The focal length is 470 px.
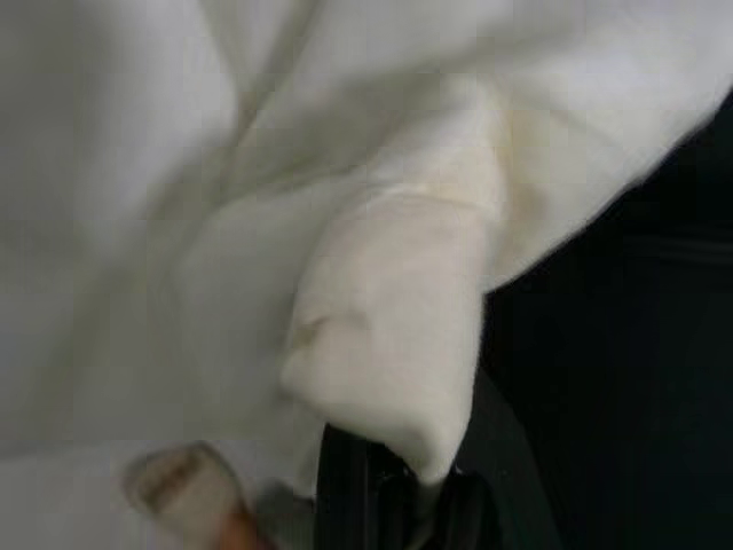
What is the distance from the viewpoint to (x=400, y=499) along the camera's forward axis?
0.065 meters

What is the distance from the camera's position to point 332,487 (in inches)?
2.57

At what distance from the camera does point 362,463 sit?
6.5cm

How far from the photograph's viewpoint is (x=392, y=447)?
6.5 cm

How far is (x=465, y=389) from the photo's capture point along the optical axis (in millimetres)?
63

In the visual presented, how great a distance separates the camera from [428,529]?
65 mm

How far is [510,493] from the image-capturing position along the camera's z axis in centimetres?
6.2
